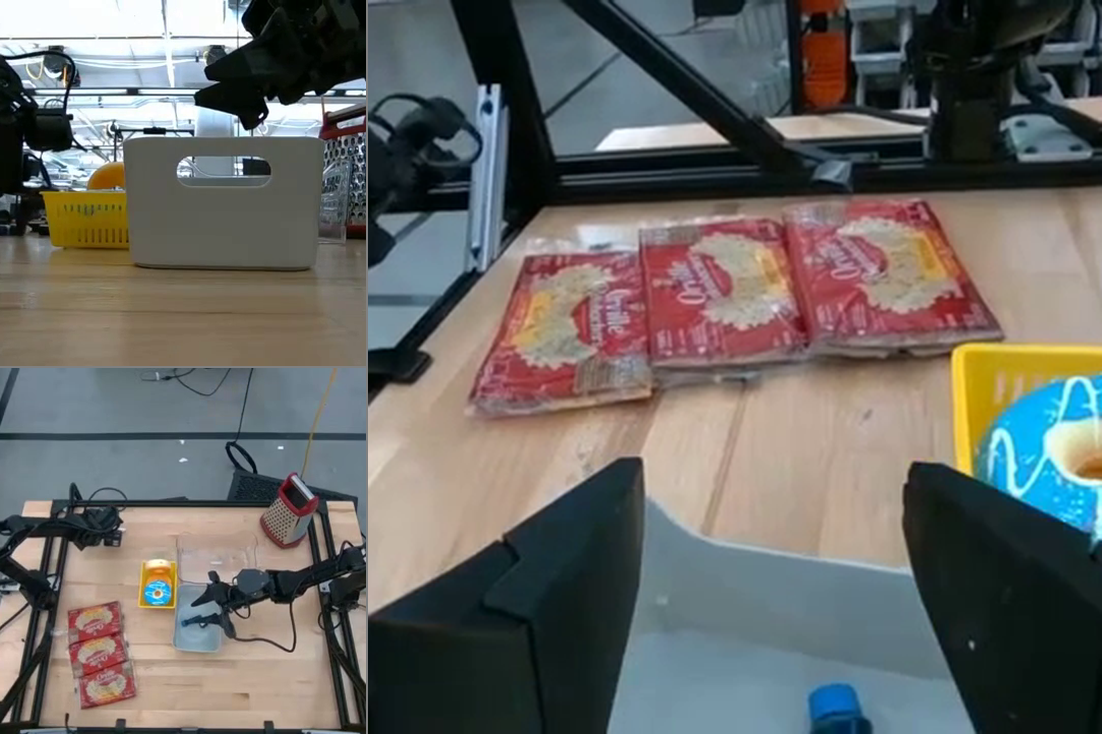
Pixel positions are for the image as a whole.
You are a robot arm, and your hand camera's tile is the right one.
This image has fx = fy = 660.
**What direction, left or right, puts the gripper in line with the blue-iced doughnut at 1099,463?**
right

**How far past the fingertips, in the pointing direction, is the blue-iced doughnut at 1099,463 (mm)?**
approx. 99mm

